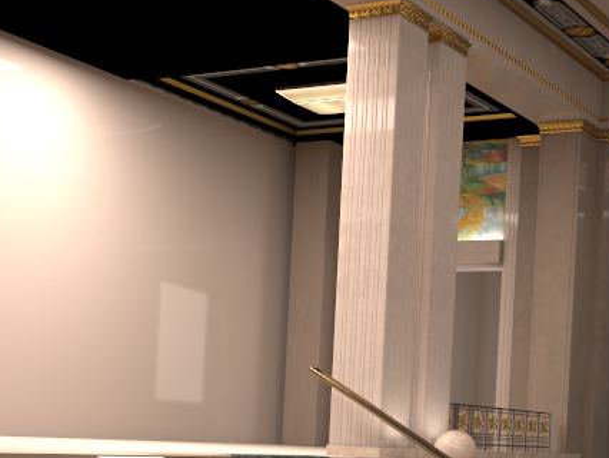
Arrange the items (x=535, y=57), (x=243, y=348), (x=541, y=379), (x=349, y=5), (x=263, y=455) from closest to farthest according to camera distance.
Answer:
(x=263, y=455)
(x=349, y=5)
(x=535, y=57)
(x=541, y=379)
(x=243, y=348)

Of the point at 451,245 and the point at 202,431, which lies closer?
the point at 451,245

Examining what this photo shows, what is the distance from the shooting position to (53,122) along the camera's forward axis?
18611 millimetres

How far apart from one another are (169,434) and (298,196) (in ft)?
16.9

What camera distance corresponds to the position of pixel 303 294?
22565mm

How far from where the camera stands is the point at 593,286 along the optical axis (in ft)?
66.4

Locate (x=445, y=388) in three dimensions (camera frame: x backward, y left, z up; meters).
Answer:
(-16.04, -1.79, -2.02)

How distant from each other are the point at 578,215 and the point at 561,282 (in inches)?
42.9

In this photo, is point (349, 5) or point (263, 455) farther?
point (349, 5)

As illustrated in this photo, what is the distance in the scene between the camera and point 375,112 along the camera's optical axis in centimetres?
1539

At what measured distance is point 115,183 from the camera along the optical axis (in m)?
19.5

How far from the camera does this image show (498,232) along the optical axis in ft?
70.4

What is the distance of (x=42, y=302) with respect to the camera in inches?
715

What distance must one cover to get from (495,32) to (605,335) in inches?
228

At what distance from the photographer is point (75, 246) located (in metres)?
18.8

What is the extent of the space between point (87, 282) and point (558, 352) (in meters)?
7.25

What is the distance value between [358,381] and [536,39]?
248 inches

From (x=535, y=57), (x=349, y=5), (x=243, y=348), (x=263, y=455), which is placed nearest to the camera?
(x=263, y=455)

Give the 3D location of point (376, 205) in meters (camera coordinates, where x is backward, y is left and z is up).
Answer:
(-15.18, -0.86, 0.27)

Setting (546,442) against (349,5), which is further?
(546,442)

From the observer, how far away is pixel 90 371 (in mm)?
18847

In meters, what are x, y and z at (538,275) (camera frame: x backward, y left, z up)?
(-20.07, -3.72, -0.71)

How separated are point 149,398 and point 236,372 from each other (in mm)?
2244
